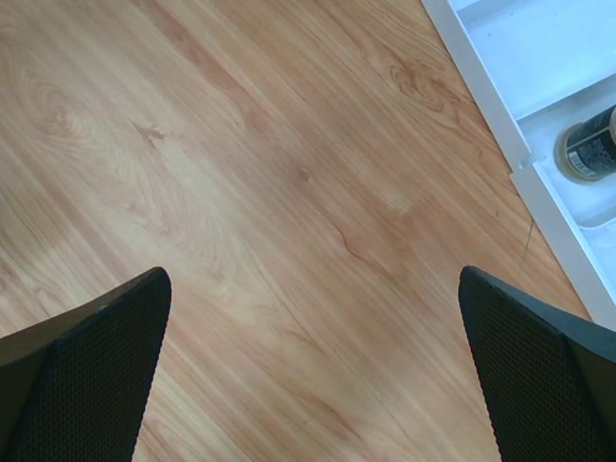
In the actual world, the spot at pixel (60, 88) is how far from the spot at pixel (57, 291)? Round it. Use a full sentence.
Measured in 3D, the distance from the spot at pixel (60, 88) to the spot at pixel (57, 291) is 14 centimeters.
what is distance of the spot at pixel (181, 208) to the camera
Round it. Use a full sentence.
From the lens, the spot at pixel (181, 208) is about 33 centimeters away.
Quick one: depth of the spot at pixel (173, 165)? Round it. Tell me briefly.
The spot at pixel (173, 165) sits 33 centimeters from the camera.
